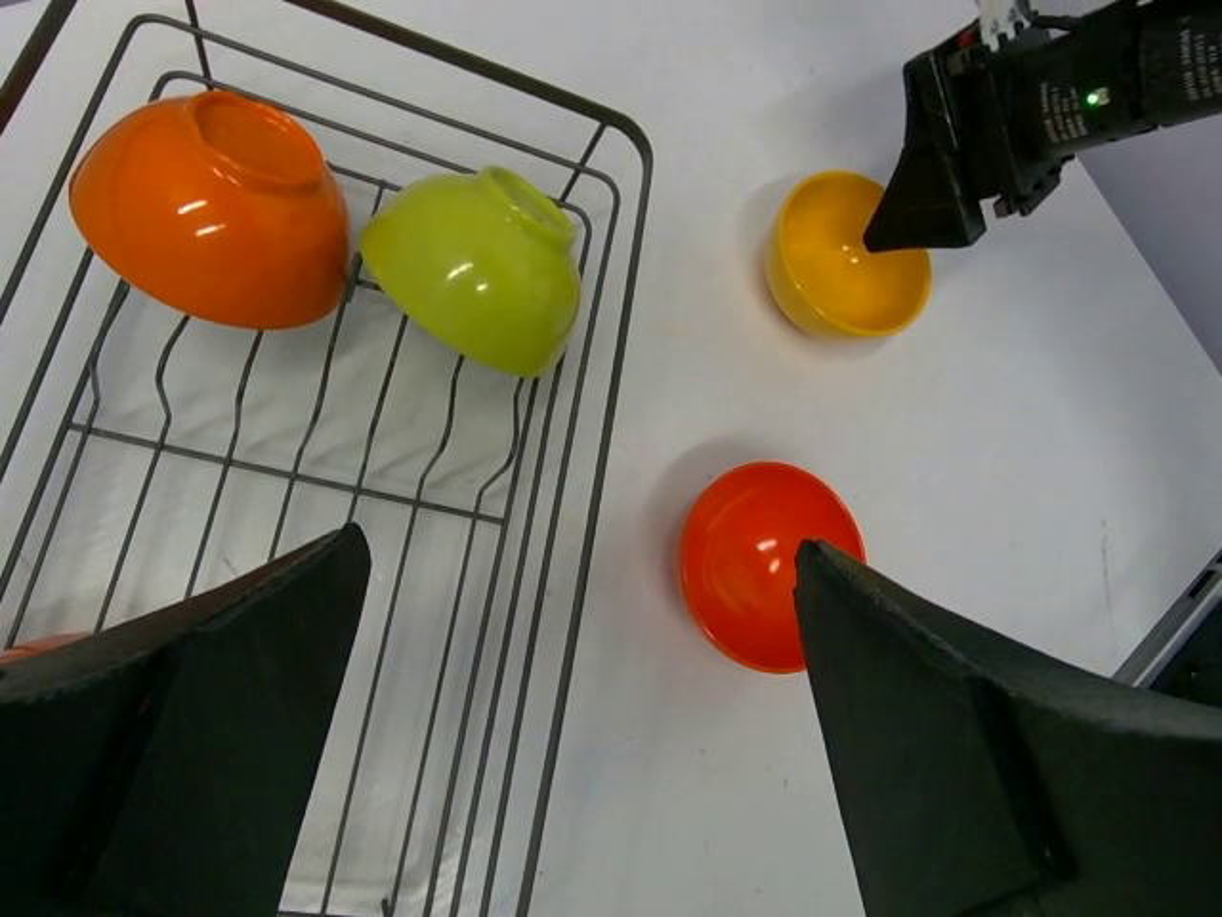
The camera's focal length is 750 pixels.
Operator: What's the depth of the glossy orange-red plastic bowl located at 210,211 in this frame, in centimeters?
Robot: 29.6cm
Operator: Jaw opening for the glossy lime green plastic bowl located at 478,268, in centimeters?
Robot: 9.9cm
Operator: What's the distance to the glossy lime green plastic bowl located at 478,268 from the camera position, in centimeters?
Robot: 32.1cm
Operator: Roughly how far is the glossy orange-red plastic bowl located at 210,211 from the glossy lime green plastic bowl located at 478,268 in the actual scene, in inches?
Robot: 4.2in
